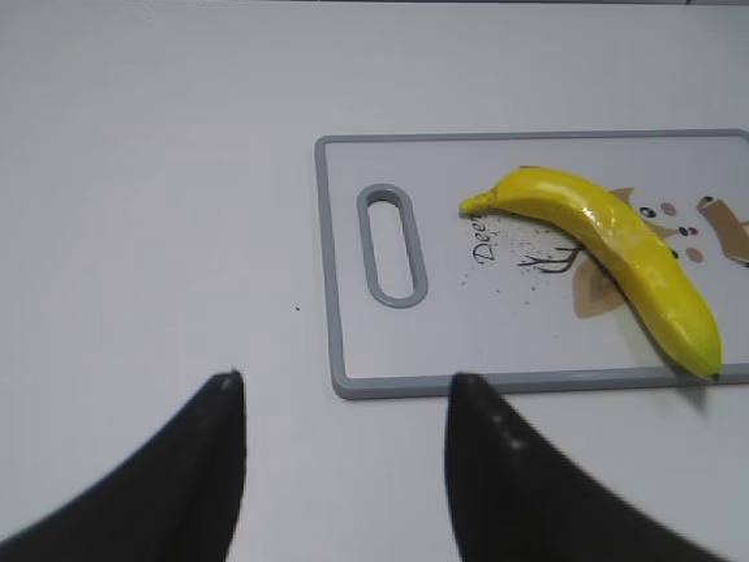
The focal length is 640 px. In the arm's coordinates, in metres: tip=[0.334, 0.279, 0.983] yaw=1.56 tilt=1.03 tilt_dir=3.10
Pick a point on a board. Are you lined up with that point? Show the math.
Board: pixel (345, 350)
Where the gripper would land, going straight down: below the picture
Gap right in the picture ≈ 0.016 m
Gap up in the picture ≈ 0.151 m
Picture right, in the arm's axes = (cos(yaw), sin(yaw)) = (cos(1.56), sin(1.56)) = (0.011, 1.000)
Picture up, in the arm's axes = (-sin(yaw), cos(yaw)) = (-1.000, 0.011)
Move = gap right × picture right + gap up × picture up = 0.016 × (0.011, 1.000) + 0.151 × (-1.000, 0.011) = (-0.151, 0.018) m
Goal = tip + move = (0.334, 0.279) + (-0.151, 0.018) = (0.183, 0.297) m
Length of the move = √((-0.151)² + 0.018²) = 0.152 m
Lined up (within 0.02 m)? 0.152 ≥ 0.02, so no
